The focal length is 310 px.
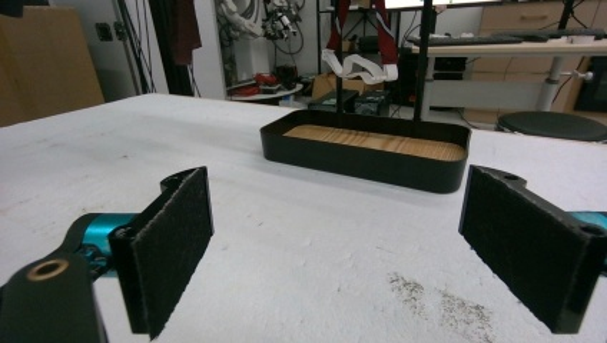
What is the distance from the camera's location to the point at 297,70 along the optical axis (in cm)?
322.4

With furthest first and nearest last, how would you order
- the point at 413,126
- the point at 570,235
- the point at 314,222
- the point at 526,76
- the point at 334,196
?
the point at 526,76 → the point at 413,126 → the point at 334,196 → the point at 314,222 → the point at 570,235

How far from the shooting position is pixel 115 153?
36.6cm

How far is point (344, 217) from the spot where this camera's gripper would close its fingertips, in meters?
0.123

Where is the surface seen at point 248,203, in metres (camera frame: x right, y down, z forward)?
(-0.045, 0.027, 0.254)

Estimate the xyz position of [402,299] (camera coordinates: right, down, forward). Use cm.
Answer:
(5.2, 6.8, 16.3)

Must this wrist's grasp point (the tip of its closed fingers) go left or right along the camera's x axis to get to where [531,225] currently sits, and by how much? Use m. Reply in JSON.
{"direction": "right", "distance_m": 0.045}

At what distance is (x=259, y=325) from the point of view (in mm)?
153

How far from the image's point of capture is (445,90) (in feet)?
5.624

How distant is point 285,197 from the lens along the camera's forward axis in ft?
0.855

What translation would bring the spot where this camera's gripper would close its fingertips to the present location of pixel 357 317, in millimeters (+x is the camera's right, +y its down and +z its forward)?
(18, 67, 42)

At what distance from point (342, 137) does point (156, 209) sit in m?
0.297

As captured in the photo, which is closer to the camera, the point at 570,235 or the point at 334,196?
the point at 570,235

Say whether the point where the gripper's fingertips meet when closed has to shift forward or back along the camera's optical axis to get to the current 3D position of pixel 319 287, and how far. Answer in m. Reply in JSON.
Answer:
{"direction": "forward", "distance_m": 0.060}

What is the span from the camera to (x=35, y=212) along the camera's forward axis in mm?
256

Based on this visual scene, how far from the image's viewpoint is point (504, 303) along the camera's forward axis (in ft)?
0.514

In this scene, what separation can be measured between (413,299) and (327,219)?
85mm

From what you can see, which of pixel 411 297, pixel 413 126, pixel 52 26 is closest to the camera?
pixel 411 297

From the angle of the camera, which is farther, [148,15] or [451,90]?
[451,90]

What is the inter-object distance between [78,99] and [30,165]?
171.2 centimetres

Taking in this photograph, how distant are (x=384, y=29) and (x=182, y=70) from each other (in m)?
1.351

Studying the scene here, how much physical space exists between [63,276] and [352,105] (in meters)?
1.804

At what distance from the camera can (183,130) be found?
433mm

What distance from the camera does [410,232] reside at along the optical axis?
21.2 cm

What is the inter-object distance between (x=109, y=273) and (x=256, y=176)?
23.1 cm

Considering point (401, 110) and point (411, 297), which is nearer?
point (411, 297)

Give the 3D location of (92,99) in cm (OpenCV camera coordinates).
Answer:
(-121.5, -41.2, 177.7)
